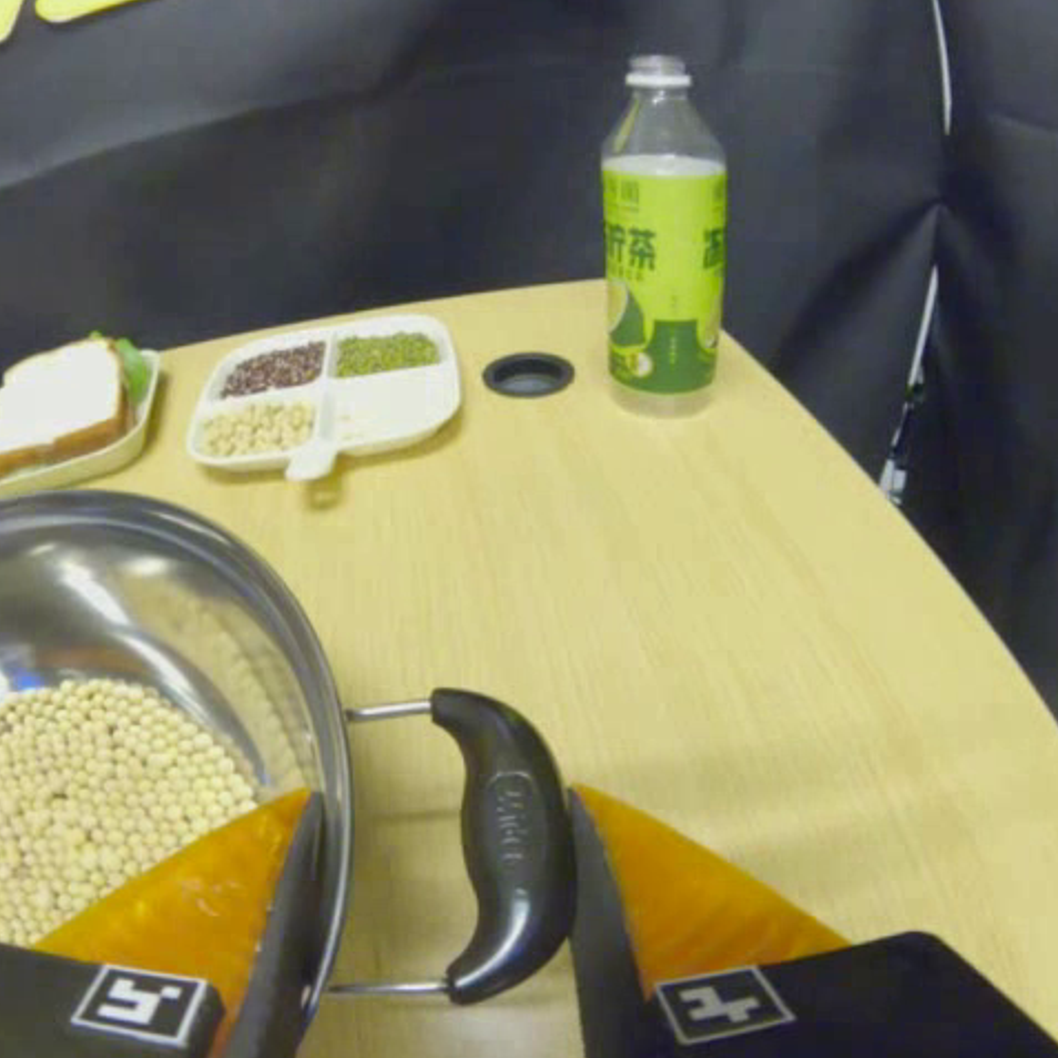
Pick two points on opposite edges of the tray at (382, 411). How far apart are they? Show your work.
True span ≈ 16.9 cm
Opposite edges: (188, 424), (457, 377)
Span in the image = √((457 − 188)² + (424 − 377)²) = 273 px
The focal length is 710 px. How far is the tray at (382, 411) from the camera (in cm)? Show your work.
Depth = focal length × true span / span in the image = 710 × 16.9 / 273 = 44.0 cm
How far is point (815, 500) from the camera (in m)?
0.300
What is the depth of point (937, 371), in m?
0.682
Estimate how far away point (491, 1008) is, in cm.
15.5
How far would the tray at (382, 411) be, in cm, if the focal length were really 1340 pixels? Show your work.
Depth = focal length × true span / span in the image = 1340 × 16.9 / 273 = 83.0 cm
